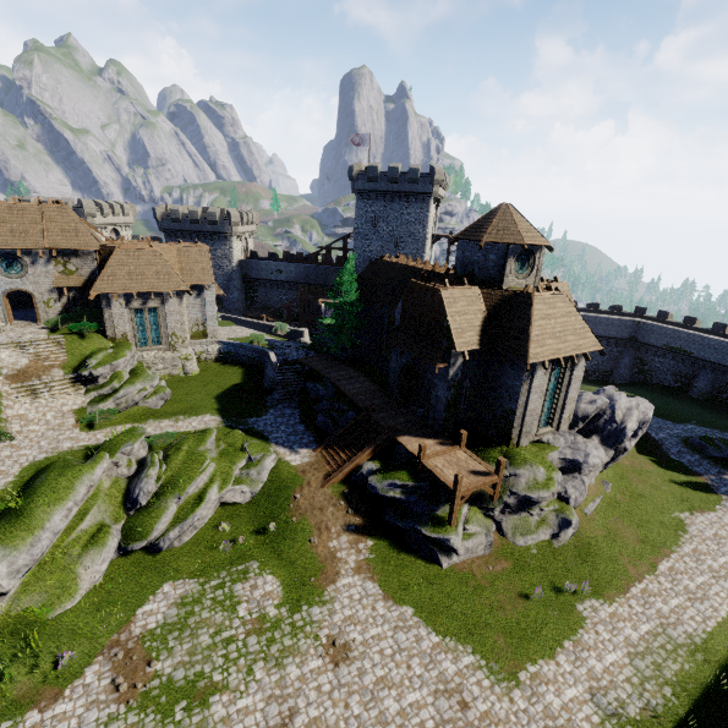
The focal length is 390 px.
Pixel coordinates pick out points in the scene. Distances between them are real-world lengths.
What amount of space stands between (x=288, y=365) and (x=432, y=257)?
3135 centimetres

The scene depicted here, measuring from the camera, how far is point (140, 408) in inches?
1133

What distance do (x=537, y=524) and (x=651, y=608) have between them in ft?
19.2

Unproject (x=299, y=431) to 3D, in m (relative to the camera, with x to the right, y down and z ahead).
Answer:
(-4.63, 4.77, 28.29)

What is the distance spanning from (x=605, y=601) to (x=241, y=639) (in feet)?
55.7

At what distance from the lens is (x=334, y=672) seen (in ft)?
51.4

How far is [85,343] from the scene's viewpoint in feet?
102

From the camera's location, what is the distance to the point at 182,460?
23.5m

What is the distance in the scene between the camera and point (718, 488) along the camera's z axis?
28144 mm

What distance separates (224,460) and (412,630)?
13846 millimetres

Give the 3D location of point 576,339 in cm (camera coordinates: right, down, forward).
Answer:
(1285, -152, 2335)

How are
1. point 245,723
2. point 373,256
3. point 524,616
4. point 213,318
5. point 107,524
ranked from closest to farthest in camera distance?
point 245,723
point 524,616
point 107,524
point 213,318
point 373,256

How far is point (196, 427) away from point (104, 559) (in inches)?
394

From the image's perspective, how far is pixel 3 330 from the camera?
99.5 feet

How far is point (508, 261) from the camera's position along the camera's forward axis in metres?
23.6

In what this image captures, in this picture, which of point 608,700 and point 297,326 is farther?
point 297,326

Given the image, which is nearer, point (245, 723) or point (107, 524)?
point (245, 723)

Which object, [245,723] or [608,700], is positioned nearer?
[245,723]

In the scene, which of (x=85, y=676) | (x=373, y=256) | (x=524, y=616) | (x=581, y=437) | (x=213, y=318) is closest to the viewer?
(x=85, y=676)

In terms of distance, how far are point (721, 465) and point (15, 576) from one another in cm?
4469

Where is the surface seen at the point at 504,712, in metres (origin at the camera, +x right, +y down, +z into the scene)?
(5.18, 12.79, 14.64)

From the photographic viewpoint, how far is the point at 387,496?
71.1 ft

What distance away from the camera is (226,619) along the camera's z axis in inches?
685
